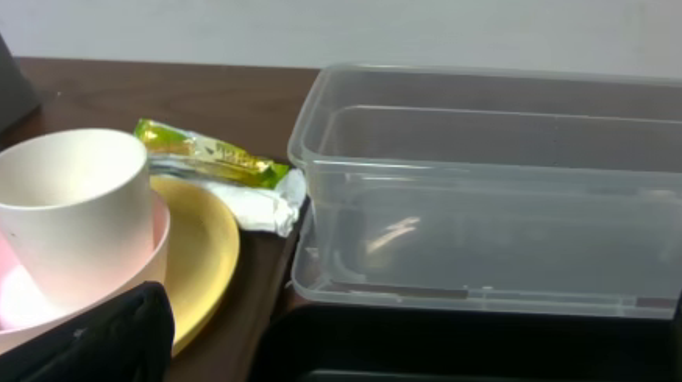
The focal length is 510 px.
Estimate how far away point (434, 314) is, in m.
0.28
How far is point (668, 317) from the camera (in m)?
0.29
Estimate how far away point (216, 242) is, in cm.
32.0
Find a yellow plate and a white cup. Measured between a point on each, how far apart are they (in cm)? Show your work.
Yellow plate: pixel (203, 256), depth ~ 31.2 cm
White cup: pixel (56, 217), depth ~ 23.2 cm
Gap across the image ~ 5.0 cm
Depth gap = 31.2 - 23.2 = 8.0 cm
Total distance = sqrt(gap across the image**2 + depth gap**2) = sqrt(5.0**2 + 8.0**2) = 9.4 cm
